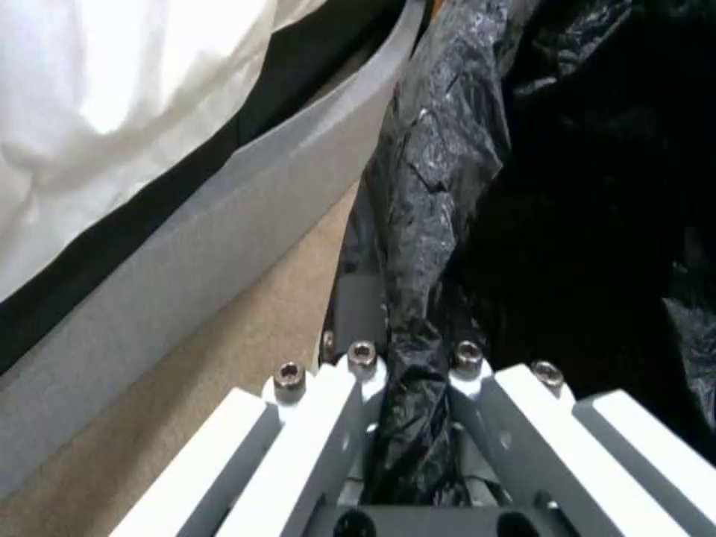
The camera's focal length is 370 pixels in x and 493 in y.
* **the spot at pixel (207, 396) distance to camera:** 0.51 m
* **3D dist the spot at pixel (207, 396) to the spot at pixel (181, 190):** 0.23 m
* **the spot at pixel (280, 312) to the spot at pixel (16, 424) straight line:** 0.33 m
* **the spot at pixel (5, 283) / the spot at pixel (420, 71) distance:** 0.26 m
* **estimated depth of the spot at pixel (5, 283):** 0.22 m
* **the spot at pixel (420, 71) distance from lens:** 0.12 m
